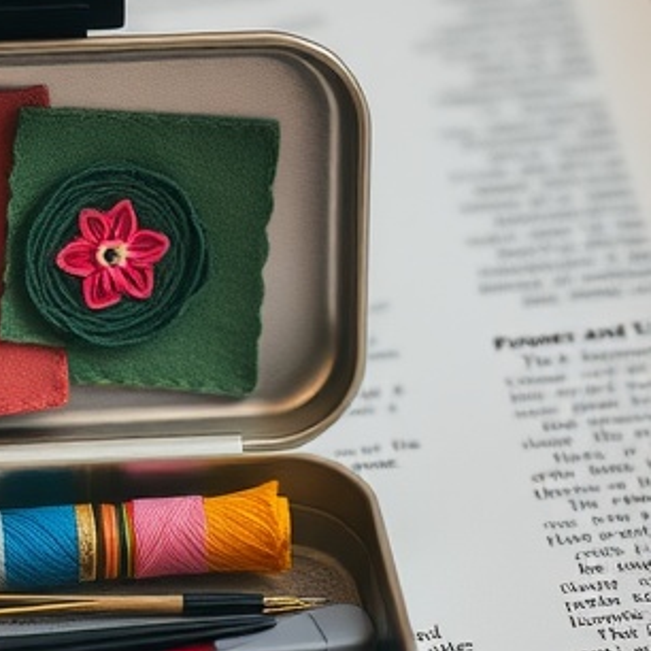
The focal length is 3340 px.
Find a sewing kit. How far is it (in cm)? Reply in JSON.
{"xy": [30, 441], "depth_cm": 45.7}
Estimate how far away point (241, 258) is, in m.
0.452
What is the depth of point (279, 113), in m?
0.448
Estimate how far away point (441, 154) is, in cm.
52.2
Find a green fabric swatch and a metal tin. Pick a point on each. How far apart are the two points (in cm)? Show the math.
Green fabric swatch: pixel (218, 209), depth ≈ 45.0 cm
Metal tin: pixel (30, 473), depth ≈ 45.3 cm
Offset in the image plane ≈ 4.4 cm
Depth offset = 45.3 - 45.0 = 0.3 cm
Distance = sqrt(offset in the image plane^2 + depth offset^2) = sqrt(4.4^2 + 0.3^2) = 4.4 cm
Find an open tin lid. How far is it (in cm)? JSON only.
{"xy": [69, 75], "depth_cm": 44.5}
